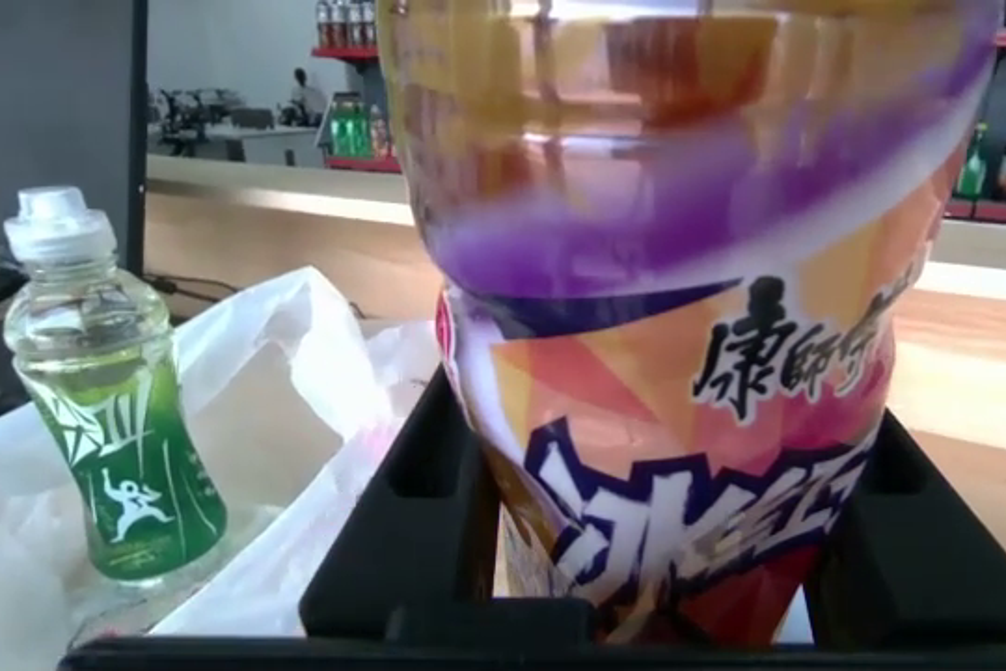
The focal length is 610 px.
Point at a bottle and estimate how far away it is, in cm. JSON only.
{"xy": [86, 334], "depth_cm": 29.3}
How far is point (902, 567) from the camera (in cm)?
7.2
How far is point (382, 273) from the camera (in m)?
0.724
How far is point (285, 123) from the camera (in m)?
3.710
